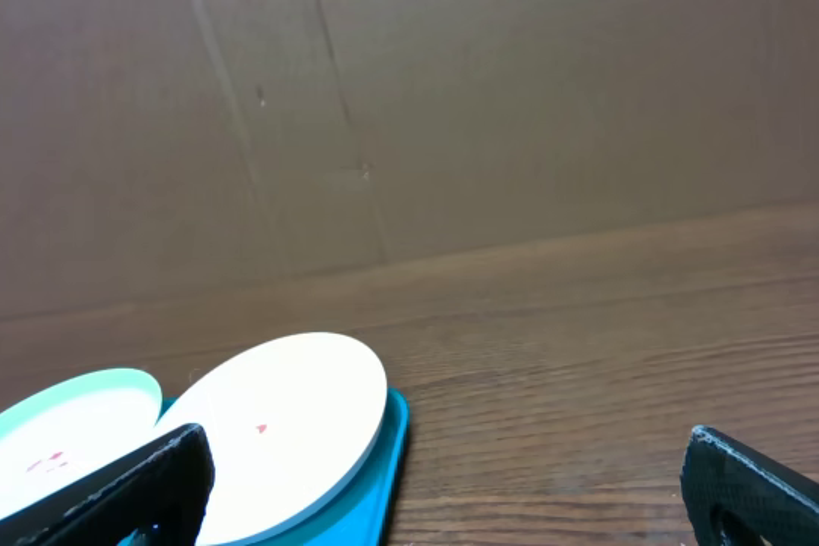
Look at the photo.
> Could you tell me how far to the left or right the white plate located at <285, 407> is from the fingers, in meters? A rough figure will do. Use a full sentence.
The left-right offset of the white plate located at <285, 407> with respect to the end effector is 0.13 m to the left.
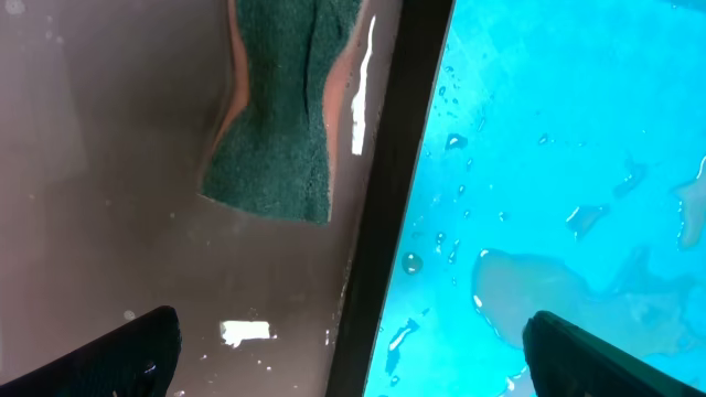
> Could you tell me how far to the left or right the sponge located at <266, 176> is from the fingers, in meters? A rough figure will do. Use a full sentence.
The left-right offset of the sponge located at <266, 176> with respect to the end effector is 0.03 m to the left.
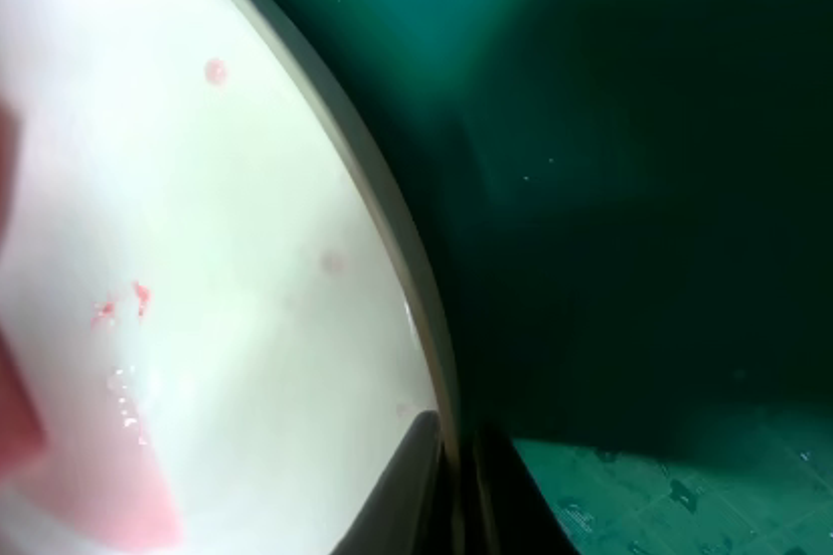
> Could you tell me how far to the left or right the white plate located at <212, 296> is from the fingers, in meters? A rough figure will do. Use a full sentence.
The left-right offset of the white plate located at <212, 296> with respect to the end effector is 0.04 m to the left.
